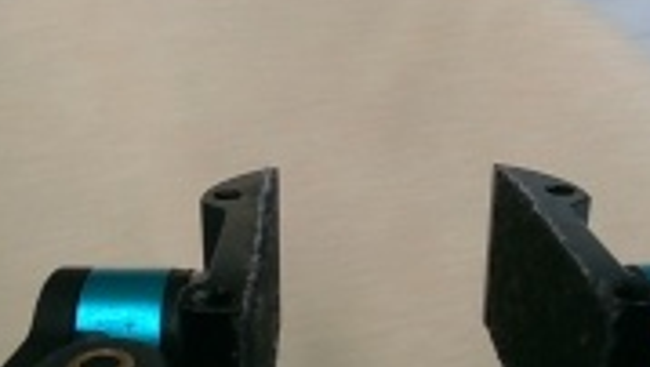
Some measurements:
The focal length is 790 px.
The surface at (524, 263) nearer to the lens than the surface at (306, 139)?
yes
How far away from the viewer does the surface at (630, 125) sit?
approx. 0.230 m
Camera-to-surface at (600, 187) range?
approx. 0.216 m
